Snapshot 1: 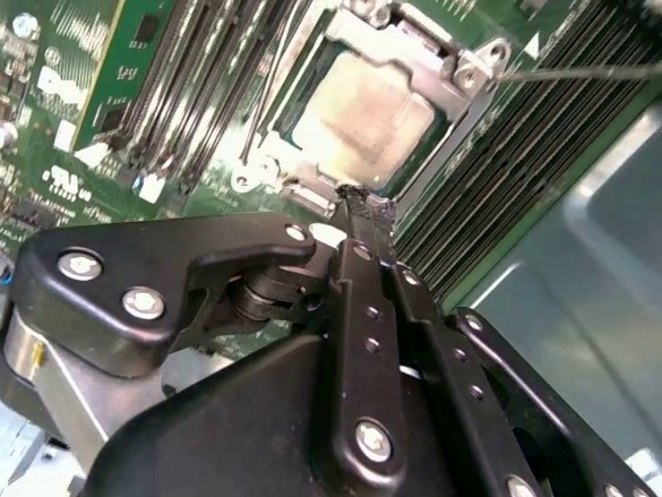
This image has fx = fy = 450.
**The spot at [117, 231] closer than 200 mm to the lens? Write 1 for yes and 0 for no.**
1

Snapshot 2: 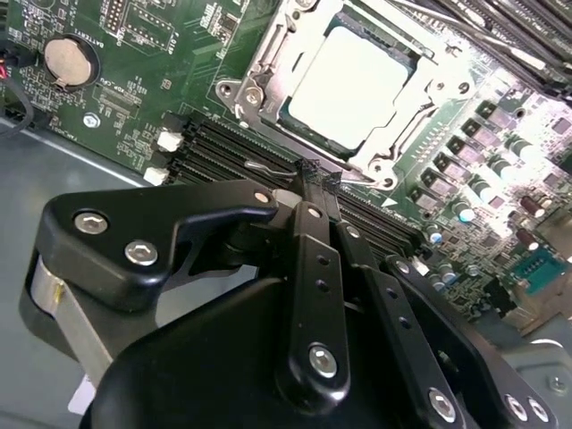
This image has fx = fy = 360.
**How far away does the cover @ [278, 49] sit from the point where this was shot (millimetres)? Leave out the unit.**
150

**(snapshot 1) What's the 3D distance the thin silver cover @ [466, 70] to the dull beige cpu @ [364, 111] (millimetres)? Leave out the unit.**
39

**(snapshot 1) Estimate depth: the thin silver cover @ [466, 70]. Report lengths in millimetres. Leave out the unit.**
162

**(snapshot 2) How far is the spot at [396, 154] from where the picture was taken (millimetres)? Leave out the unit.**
174

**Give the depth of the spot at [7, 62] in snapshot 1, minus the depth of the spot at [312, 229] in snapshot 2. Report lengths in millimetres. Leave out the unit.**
56

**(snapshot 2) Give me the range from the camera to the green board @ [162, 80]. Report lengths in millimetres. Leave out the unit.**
164

